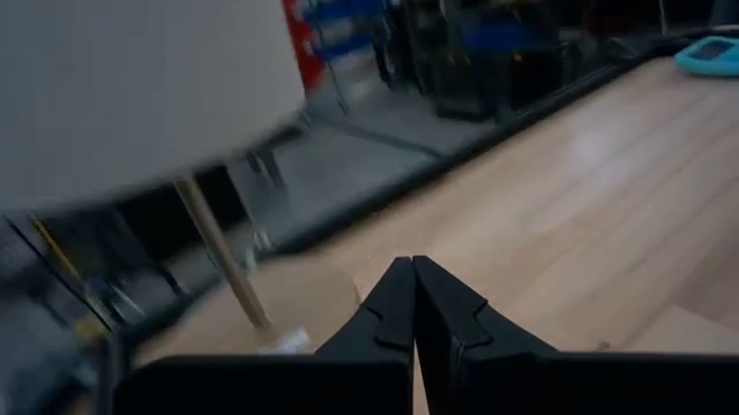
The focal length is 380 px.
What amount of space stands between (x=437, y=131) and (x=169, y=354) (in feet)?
9.02

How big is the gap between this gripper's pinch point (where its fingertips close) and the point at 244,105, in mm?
97

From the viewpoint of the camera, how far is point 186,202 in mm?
202

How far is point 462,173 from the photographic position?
1.445ft

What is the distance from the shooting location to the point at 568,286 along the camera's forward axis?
25.9cm

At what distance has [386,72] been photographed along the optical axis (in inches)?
157.75

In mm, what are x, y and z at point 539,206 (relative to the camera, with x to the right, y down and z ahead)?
(156, -4, 347)

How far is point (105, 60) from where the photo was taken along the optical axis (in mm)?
117

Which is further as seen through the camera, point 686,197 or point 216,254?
point 686,197

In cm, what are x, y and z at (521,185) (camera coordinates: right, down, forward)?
(15.5, -2.7, 38.6)

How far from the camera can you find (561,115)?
50.9 centimetres

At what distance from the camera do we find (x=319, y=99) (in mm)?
4068

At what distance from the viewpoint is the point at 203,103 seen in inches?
5.48

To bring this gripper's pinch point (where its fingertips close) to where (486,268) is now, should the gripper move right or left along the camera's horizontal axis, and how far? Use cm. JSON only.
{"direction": "right", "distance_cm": 8.1}

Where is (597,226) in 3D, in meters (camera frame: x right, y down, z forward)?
(0.184, 0.013, 0.304)

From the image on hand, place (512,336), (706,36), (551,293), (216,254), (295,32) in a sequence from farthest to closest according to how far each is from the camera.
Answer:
(295,32)
(706,36)
(551,293)
(216,254)
(512,336)

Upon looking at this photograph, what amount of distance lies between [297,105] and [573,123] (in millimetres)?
427

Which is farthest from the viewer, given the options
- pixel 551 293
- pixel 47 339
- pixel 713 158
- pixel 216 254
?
pixel 47 339

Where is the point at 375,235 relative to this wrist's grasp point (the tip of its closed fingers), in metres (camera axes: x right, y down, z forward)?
(-0.006, 0.005, 0.264)

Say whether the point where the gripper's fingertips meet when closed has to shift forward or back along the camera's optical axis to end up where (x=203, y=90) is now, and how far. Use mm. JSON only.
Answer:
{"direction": "forward", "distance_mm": 29}

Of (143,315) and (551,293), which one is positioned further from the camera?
(143,315)

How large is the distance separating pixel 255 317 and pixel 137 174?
0.483ft

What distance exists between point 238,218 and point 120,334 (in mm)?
2142

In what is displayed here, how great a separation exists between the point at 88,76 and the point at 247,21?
6.3cm

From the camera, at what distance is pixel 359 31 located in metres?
3.99

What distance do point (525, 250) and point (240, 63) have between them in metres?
0.25

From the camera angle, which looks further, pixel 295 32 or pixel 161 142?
pixel 295 32
